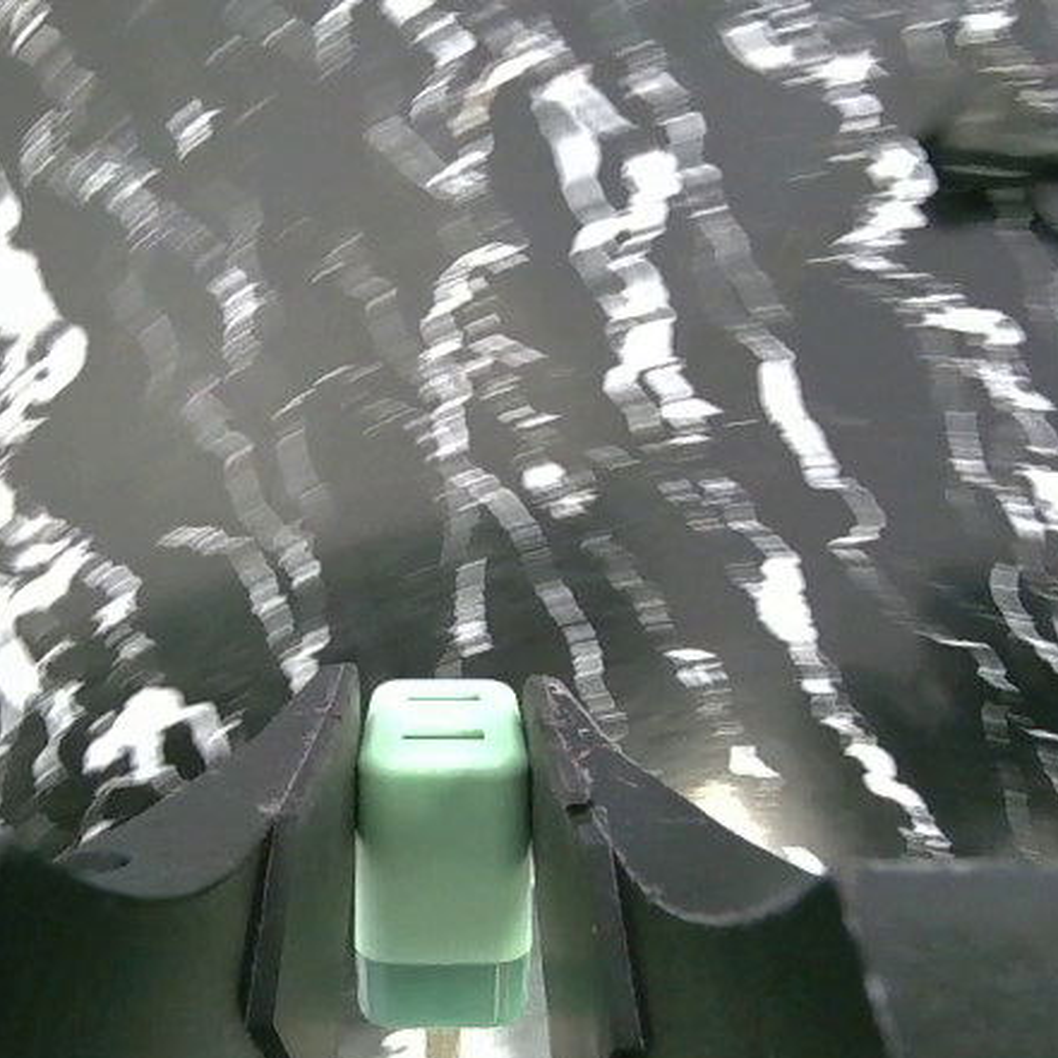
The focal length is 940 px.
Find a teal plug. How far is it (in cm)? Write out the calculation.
Position in the image: (442, 850)
Endpoints: (443, 680), (443, 1028)
Span in the image = 1028 - 680 = 348 px
Actual span ≈ 4.9 cm
Distance = focal length * actual span / span in the image = 940 * 4.9 / 348 = 13.2 cm
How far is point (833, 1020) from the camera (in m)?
0.036
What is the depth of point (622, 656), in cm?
27.6
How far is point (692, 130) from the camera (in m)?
0.347
